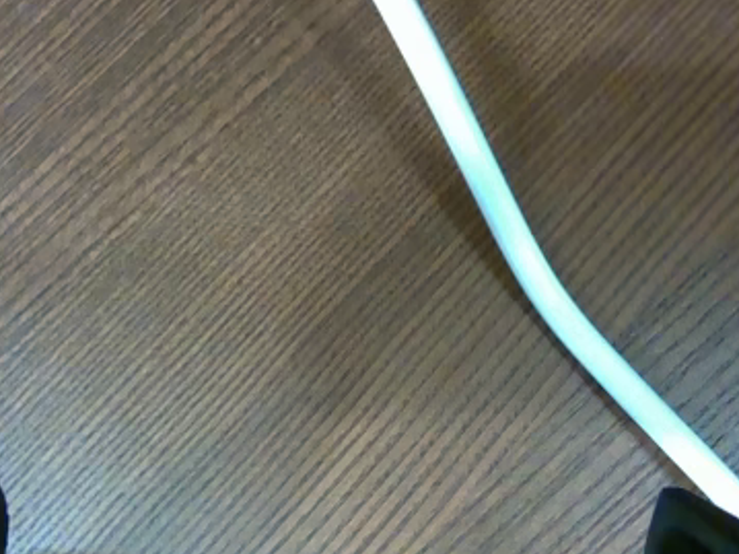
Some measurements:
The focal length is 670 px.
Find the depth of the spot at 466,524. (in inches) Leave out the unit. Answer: 6.1
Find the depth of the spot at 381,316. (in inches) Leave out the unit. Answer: 6.2
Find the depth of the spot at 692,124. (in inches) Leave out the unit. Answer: 6.4
